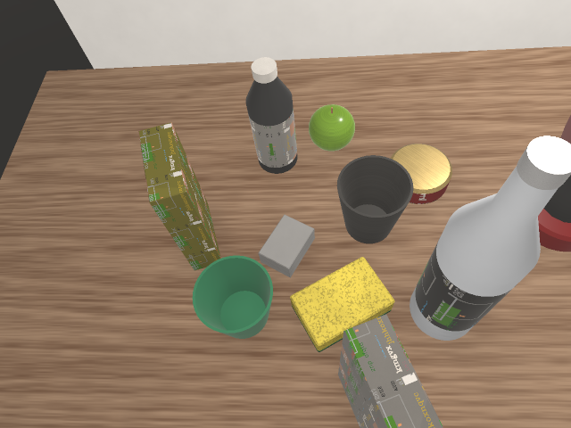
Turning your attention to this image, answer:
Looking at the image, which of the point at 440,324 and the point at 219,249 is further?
the point at 219,249

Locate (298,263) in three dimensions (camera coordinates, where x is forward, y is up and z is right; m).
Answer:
(0.568, -0.065, 0.017)

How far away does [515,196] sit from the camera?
0.30m

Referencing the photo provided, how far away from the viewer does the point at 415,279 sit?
1.804 ft

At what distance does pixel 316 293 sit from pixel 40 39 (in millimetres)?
1900

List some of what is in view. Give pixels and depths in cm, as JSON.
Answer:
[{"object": "cup", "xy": [234, 296], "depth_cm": 55.3}, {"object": "can", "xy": [425, 171], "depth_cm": 58.9}, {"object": "bottle", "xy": [271, 118], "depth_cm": 54.7}, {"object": "sponge", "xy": [341, 302], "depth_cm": 50.8}]

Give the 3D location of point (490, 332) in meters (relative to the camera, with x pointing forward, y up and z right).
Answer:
(0.510, -0.138, 0.240)

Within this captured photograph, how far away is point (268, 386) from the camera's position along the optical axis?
1.638 feet

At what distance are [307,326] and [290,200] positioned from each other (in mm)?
196

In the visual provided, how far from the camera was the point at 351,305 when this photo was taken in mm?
505

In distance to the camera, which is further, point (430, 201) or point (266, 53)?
point (266, 53)

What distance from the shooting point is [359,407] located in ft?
1.34

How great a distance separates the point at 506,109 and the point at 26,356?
0.76 metres

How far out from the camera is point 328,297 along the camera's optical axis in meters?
0.51

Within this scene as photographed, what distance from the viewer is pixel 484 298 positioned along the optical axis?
38.3cm

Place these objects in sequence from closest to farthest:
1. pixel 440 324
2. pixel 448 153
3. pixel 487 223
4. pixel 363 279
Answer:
pixel 487 223, pixel 440 324, pixel 363 279, pixel 448 153

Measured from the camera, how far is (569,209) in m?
0.51

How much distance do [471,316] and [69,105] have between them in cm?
71.2
